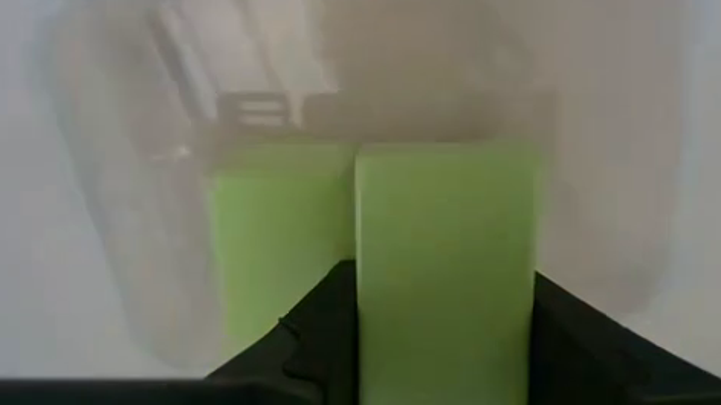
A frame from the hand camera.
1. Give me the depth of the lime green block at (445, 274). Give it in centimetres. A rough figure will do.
Approx. 8 centimetres
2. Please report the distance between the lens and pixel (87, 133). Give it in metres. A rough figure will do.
Approx. 0.15 metres
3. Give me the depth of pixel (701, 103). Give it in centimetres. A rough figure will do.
Approx. 14 centimetres
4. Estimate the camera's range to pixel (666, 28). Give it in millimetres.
Approx. 138 millimetres
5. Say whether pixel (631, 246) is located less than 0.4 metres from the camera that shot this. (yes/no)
Yes
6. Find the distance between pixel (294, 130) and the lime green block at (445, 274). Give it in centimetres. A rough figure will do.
Approx. 8 centimetres
